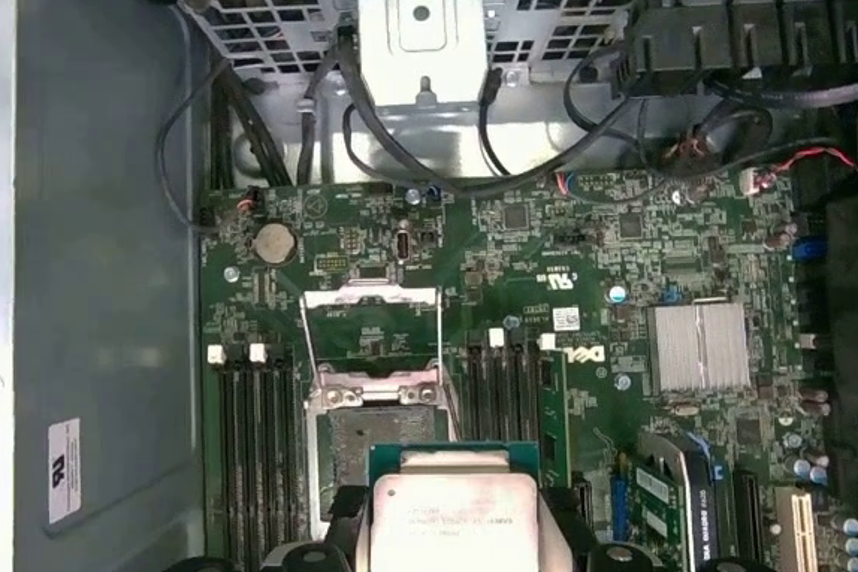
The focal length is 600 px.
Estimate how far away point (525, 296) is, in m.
0.300
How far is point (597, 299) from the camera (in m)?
0.299
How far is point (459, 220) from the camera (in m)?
0.303
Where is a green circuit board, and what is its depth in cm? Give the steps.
Location: (547, 280)
Opposite edges: (201, 372), (801, 361)
Size in pixels = √((801 − 201)² + (372 − 361)²) = 600 px
True size ≈ 30.1 cm
Distance = focal length × true size / size in pixels = 600 × 30.1 / 600 = 30.1 cm
